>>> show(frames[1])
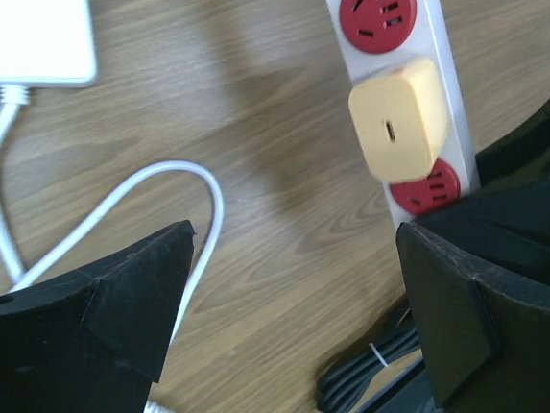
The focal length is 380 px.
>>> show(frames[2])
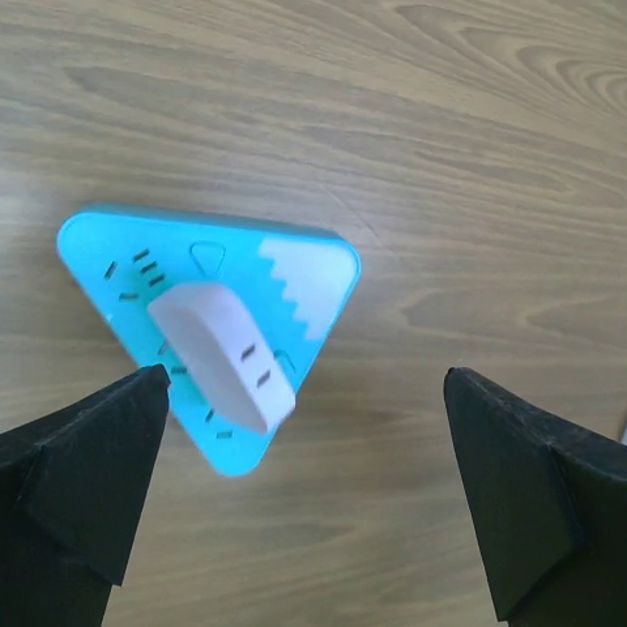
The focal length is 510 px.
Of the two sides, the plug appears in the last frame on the left.
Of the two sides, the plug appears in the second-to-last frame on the right.
